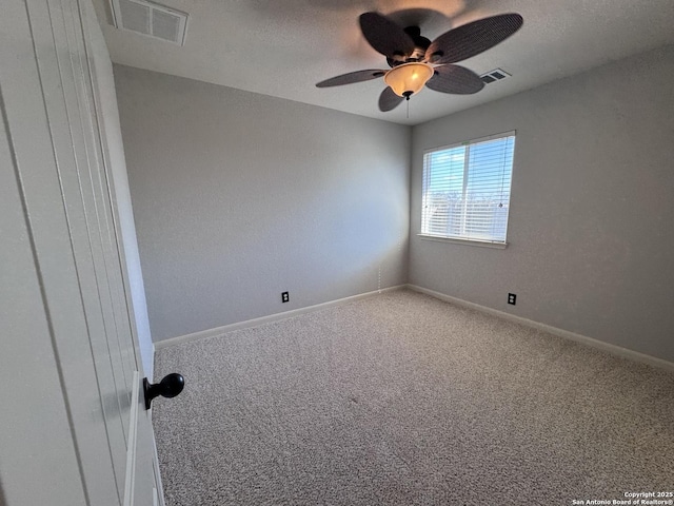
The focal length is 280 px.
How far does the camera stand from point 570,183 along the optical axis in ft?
8.12

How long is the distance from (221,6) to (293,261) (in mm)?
2157

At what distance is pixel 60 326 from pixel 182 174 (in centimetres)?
259

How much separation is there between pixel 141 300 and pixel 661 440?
328 centimetres

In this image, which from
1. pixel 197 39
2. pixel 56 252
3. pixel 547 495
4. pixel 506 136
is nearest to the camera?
pixel 56 252

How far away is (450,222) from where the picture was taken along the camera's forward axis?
3.55m

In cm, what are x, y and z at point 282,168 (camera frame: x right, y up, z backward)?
(-57, 89, -292)

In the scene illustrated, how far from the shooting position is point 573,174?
8.04 feet

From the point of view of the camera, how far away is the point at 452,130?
3369 millimetres

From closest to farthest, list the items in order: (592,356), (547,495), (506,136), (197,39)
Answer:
(547,495), (197,39), (592,356), (506,136)

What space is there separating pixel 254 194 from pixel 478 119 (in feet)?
8.43

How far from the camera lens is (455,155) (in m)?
3.38

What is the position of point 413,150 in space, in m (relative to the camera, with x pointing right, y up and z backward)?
(1.06, 1.43, -3.88)

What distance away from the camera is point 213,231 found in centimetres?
266

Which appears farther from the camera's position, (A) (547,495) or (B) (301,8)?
(B) (301,8)

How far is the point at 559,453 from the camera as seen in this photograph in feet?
4.66

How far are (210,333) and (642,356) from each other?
3679mm

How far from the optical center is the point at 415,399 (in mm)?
1824

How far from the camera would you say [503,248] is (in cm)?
299

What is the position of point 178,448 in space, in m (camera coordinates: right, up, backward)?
(-0.84, -1.04, -1.49)

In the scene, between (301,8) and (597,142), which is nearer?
(301,8)

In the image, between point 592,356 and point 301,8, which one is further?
point 592,356

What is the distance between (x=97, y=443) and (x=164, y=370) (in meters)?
2.30
